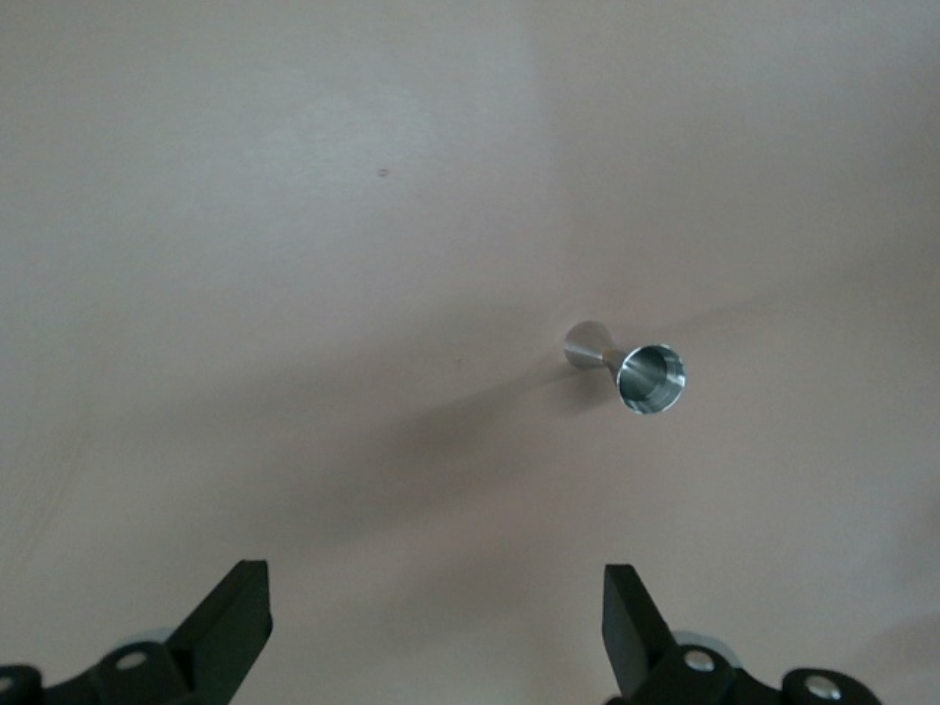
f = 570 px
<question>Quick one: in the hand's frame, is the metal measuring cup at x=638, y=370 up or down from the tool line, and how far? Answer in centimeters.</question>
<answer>3.3 cm up</answer>
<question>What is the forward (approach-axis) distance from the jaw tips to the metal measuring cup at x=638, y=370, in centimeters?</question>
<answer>23.7 cm</answer>
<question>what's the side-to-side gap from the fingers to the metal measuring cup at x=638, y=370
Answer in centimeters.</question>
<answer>12.4 cm right</answer>
